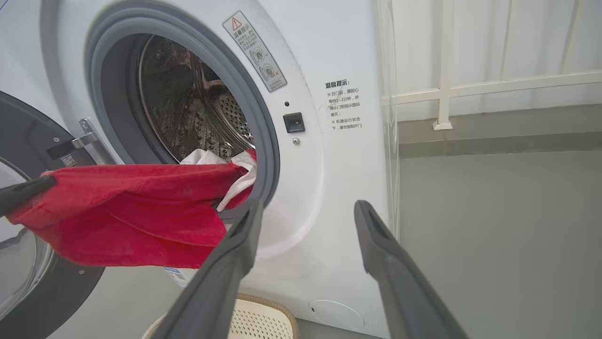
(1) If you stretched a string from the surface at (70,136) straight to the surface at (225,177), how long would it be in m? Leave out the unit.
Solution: 0.261
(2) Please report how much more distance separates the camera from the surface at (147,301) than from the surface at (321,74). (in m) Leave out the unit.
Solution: 0.444
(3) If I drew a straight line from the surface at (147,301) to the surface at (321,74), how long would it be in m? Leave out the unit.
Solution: 0.781
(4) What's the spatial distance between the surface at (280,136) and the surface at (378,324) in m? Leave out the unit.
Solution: 0.353
